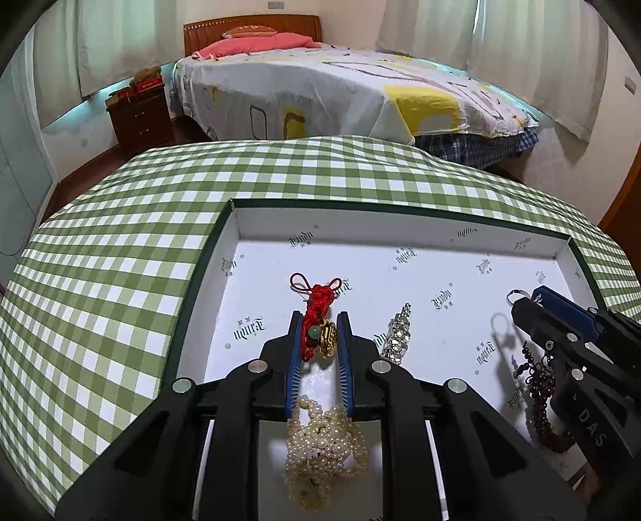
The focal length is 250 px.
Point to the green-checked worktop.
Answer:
(120, 249)

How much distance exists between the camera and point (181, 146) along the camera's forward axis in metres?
0.35

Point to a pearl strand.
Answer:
(325,445)

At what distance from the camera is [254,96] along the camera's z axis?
0.54 m

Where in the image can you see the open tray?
(236, 225)

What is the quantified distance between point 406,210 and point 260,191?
132 mm

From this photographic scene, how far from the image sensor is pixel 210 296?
0.13 meters

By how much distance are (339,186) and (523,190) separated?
13.59 inches

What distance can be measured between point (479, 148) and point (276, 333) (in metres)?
0.74

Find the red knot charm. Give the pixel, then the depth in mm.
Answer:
(319,317), 123 mm

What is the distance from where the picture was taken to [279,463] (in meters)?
0.09

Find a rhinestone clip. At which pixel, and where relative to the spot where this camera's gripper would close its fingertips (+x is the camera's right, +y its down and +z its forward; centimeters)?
(397, 335), offset (4.3, 0.8, -0.1)

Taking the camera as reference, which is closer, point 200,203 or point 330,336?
point 330,336

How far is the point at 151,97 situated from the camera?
114.5 cm

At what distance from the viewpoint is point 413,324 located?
14.0cm

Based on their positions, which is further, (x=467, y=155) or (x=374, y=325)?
(x=467, y=155)

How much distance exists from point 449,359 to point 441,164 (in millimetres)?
295

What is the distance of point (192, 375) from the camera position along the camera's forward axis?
103mm

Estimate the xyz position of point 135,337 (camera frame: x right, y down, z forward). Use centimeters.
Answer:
(-12.3, 5.2, 12.4)

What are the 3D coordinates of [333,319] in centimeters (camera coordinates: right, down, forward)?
(0.7, 3.5, 14.2)

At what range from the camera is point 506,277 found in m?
0.16

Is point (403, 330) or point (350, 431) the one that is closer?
point (350, 431)
